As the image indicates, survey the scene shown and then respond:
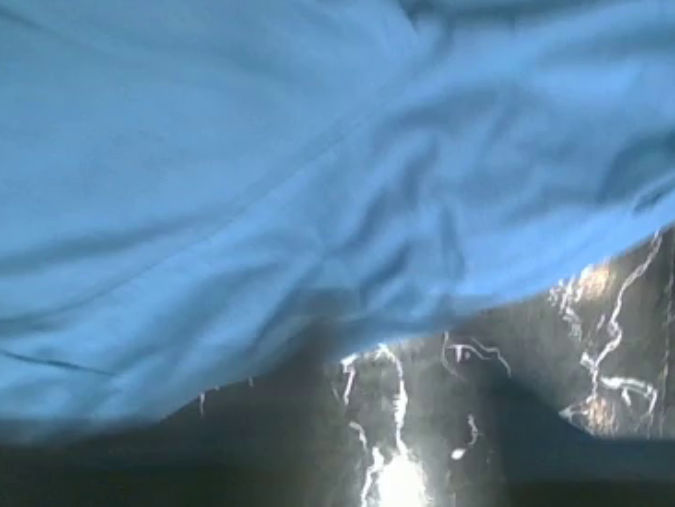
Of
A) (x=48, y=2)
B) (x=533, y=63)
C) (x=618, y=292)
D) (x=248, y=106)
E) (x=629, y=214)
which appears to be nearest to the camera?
(x=48, y=2)

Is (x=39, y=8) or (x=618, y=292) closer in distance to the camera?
(x=39, y=8)

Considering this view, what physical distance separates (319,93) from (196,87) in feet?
0.131

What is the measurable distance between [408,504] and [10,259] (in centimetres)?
21.3

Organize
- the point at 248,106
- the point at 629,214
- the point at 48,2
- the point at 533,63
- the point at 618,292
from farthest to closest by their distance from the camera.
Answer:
the point at 618,292 > the point at 629,214 > the point at 533,63 > the point at 248,106 > the point at 48,2

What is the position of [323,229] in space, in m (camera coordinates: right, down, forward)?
(-0.005, -0.009, 0.268)

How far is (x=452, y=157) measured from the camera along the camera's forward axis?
0.891 feet

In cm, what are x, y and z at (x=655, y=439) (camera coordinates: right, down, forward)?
(17.0, 10.0, 37.5)

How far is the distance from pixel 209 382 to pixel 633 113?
0.199m

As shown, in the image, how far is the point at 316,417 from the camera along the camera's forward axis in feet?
0.285

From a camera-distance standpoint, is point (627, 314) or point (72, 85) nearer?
point (72, 85)

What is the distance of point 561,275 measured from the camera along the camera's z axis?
0.294m

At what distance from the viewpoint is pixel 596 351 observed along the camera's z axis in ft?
1.125

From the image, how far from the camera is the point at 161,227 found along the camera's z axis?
263mm

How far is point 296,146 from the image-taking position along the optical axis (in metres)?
0.247

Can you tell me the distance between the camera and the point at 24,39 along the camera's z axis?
221 mm

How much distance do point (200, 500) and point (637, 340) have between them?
33.9 centimetres

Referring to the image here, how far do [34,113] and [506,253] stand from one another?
0.175 meters

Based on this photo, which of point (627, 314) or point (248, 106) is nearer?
point (248, 106)

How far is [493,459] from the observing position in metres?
0.067

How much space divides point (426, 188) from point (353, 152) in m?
0.039

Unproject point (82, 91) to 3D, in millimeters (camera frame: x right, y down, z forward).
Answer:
(-81, -52, 234)

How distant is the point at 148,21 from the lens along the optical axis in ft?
0.740
